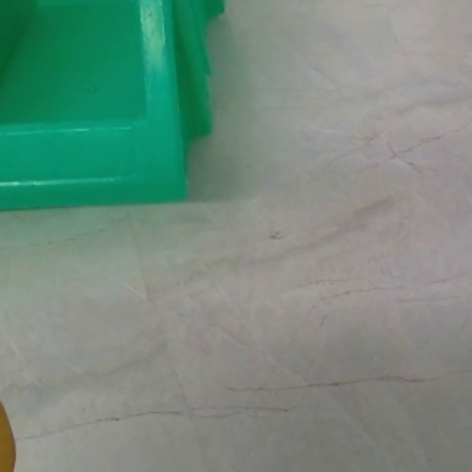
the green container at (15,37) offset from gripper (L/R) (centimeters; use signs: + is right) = -14
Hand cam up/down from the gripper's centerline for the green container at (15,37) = up
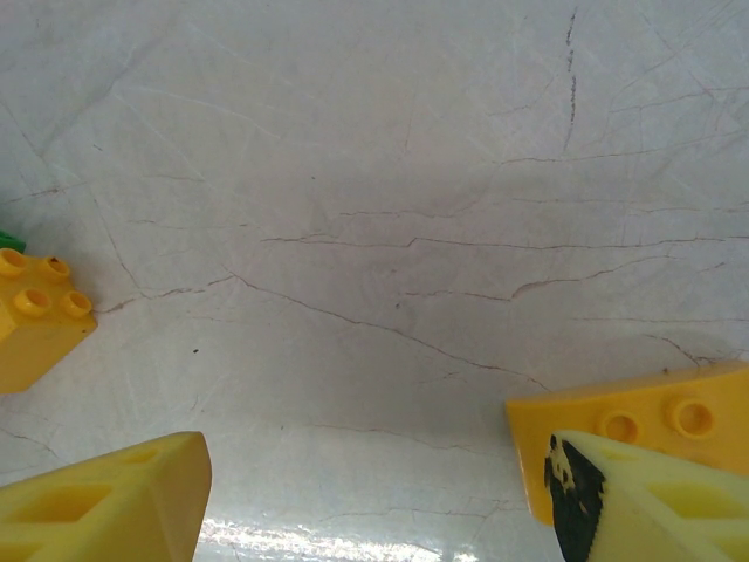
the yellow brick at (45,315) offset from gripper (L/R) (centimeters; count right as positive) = -10
